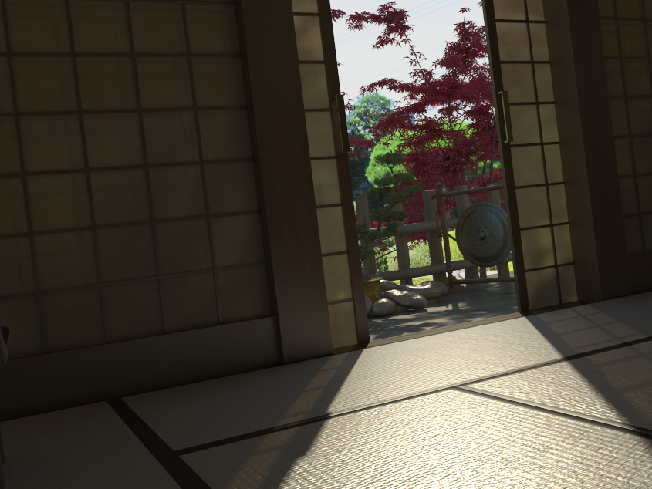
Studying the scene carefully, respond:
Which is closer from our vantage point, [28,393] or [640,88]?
[28,393]

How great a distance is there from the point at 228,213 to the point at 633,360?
1.80m

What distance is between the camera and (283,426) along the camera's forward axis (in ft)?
6.89

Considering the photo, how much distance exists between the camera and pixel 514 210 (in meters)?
4.07

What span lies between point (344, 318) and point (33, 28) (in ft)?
6.53

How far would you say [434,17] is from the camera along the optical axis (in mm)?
10708

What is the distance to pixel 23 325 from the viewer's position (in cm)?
279

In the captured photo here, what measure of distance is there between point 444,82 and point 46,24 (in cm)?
571

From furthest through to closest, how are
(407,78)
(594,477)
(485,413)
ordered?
(407,78) > (485,413) > (594,477)

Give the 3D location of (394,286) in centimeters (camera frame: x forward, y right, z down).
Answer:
(608, 61, 37)

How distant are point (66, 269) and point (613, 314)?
265 centimetres

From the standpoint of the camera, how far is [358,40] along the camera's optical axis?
34.5 feet

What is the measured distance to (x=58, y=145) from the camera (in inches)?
113

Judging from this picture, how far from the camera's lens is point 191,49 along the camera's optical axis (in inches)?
124

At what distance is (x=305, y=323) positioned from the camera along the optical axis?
128 inches

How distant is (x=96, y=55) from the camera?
9.69 ft

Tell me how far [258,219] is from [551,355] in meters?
1.44

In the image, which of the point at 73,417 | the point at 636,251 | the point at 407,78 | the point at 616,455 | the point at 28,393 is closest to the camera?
the point at 616,455

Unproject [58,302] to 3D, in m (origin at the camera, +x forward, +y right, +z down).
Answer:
(2.85, -1.13, 0.24)

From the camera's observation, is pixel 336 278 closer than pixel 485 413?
No

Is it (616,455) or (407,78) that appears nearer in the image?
(616,455)

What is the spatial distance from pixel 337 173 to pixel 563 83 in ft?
5.26

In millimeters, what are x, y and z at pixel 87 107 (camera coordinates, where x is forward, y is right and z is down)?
(2936, -1033, -593)
